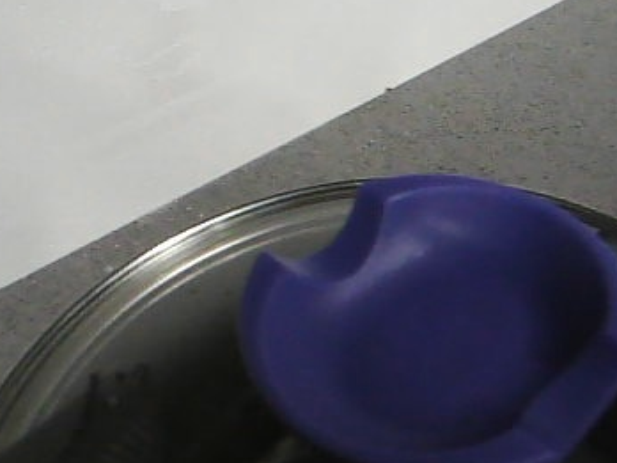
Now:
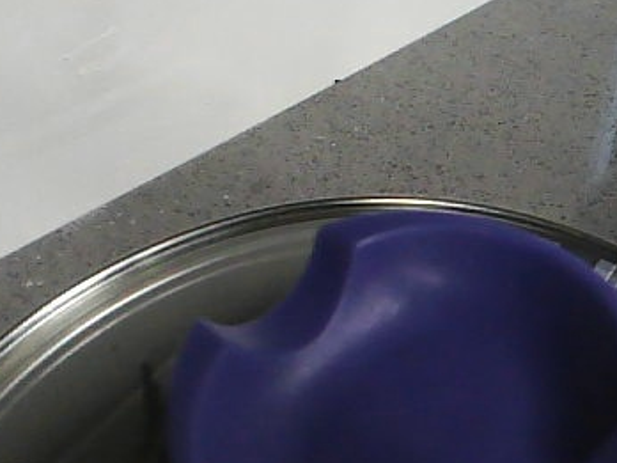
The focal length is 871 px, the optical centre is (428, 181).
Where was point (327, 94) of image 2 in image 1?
[379, 102]
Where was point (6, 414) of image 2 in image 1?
[102, 349]
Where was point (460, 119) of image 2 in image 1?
[504, 125]
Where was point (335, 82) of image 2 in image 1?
[387, 90]
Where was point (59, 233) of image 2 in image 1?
[135, 224]
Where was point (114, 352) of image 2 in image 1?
[190, 303]
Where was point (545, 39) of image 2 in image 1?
[588, 51]
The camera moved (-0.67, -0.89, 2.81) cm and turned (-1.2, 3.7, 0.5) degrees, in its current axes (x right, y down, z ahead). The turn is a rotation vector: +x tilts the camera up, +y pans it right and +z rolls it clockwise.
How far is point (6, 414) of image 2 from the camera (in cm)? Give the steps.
In image 1: (102, 349)
Lens distortion: small
With the camera's turn undone = (102, 349) rotated by (1.2, -3.7, -0.5) degrees = (39, 338)
Parallax in y = 338 − 414 = -76 px
Pixels from centre = 338 − 181 = 157 px
Depth = (focal length × move down − pixels from centre × move ahead) / parallax = (871 × (-0.89) − 157 × 2.81) / (-76) = (-775.19 − 441.17) / (-76) = -1216.36 / (-76) = 16.0 cm
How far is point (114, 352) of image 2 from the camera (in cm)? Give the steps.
In image 1: (190, 303)
Lens distortion: small
With the camera's turn undone = (190, 303) rotated by (1.2, -3.7, -0.5) degrees = (130, 289)
Parallax in y = 289 − 352 = -63 px
Pixels from centre = 289 − 181 = 108 px
Depth = (focal length × move down − pixels from centre × move ahead) / parallax = (871 × (-0.89) − 108 × 2.81) / (-63) = (-775.19 − 303.48) / (-63) = -1078.67 / (-63) = 17.1 cm
